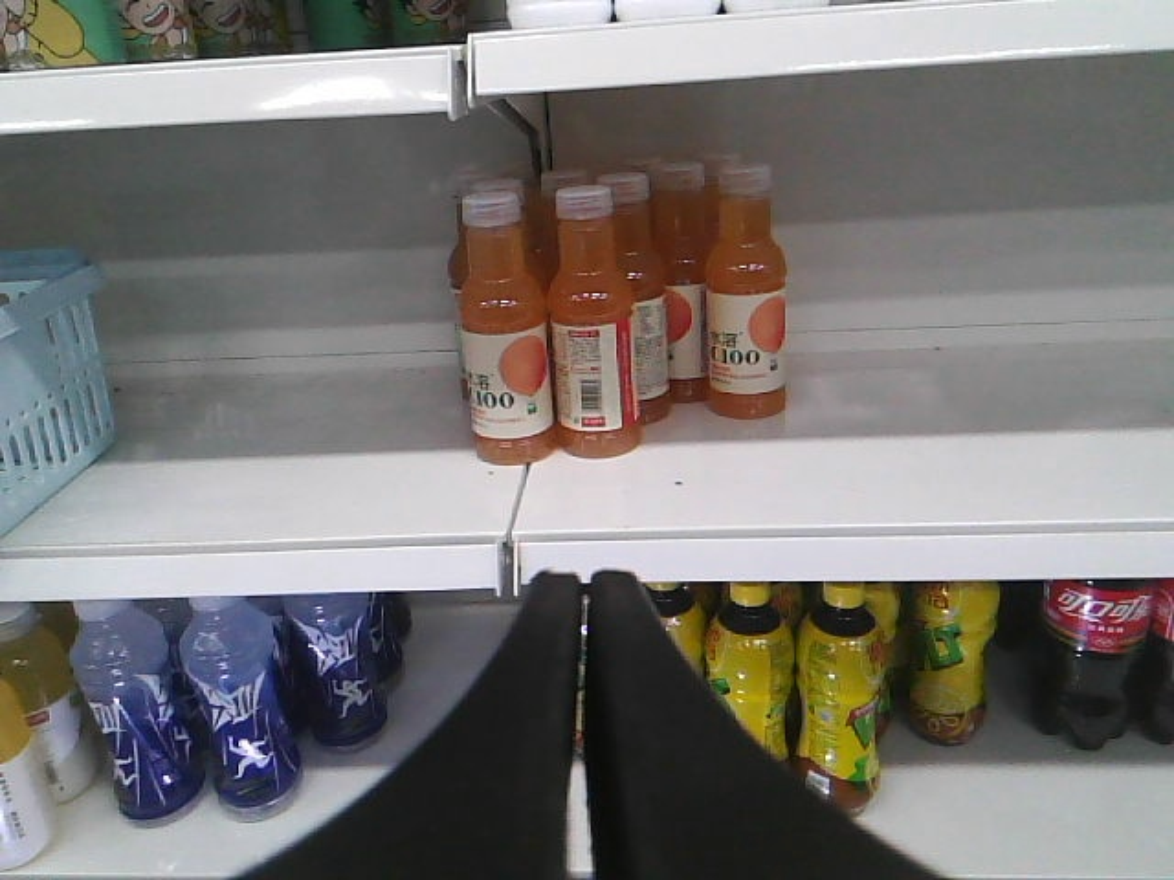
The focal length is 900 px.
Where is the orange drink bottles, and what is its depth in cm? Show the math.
Pixel: (589, 310)
Edges: (581, 185), (601, 458)
Apparent size = sqrt((601 - 581)^2 + (458 - 185)^2) = 274 px
Actual size: about 19.9 cm
Distance from the camera = focal length * actual size / apparent size = 900 * 19.9 / 274 = 65.4 cm
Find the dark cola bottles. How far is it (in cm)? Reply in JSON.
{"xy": [1094, 640], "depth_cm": 72.4}
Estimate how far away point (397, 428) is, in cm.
76.0
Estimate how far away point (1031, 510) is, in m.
0.57
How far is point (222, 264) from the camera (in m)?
0.88
